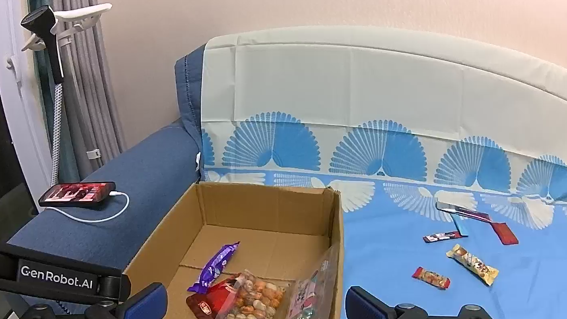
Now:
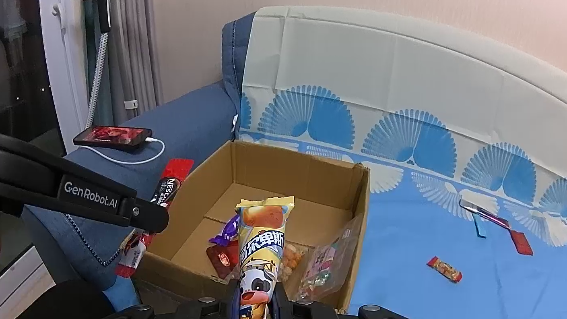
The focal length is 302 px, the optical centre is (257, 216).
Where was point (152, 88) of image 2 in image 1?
[113, 134]
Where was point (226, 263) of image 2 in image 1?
[208, 311]
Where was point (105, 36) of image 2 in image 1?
[59, 87]
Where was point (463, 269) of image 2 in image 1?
[450, 274]
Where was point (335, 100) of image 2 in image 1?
[295, 123]
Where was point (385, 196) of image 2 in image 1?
[360, 213]
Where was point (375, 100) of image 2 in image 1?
[336, 117]
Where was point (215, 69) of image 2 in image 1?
[172, 107]
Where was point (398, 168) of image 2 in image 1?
[369, 181]
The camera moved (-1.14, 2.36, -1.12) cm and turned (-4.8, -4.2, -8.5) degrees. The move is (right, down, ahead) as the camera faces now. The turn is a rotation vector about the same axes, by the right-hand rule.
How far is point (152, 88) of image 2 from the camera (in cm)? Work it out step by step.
Same point in image 1: (113, 134)
Lens distortion: too large to triangulate
Estimated depth ≈ 110.9 cm
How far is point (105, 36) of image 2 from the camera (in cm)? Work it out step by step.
Same point in image 1: (59, 87)
Lens distortion: too large to triangulate
Estimated depth ≈ 71.2 cm
